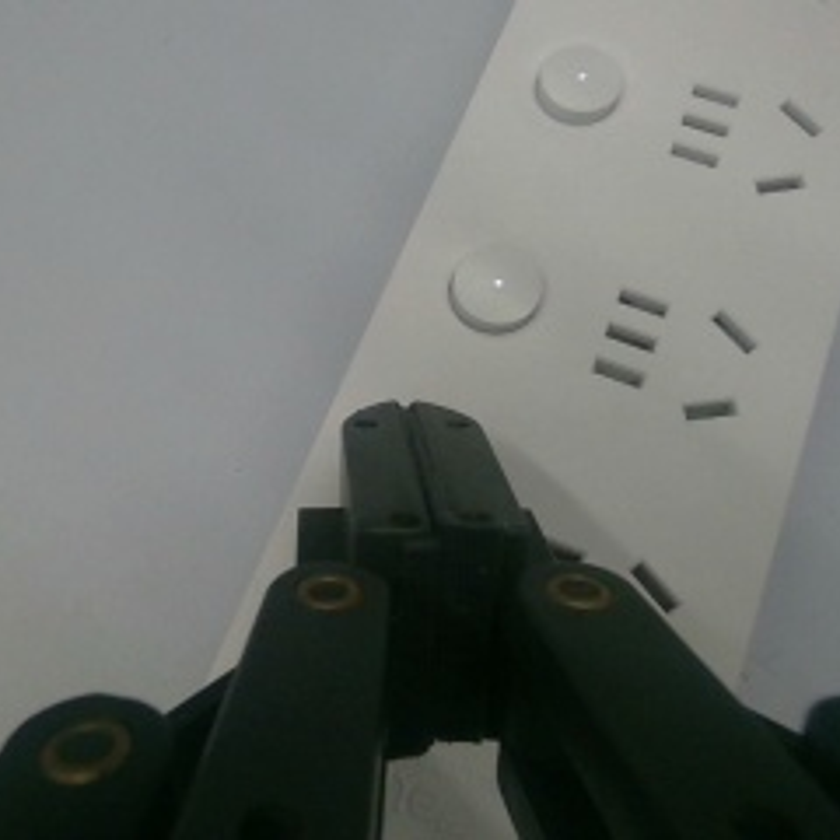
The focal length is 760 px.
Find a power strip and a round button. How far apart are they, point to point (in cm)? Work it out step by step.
Power strip: at (614, 299), depth ≈ 12.0 cm
Round button: at (582, 82), depth ≈ 13.1 cm
Difference in the image plane ≈ 3.9 cm
Depth difference = 13.1 - 12.0 = 1.1 cm
Total distance = sqrt(difference in the image plane^2 + depth difference^2) = sqrt(3.9^2 + 1.1^2) = 4.1 cm
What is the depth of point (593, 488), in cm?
11.1
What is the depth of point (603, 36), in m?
0.136
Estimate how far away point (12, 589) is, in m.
0.143
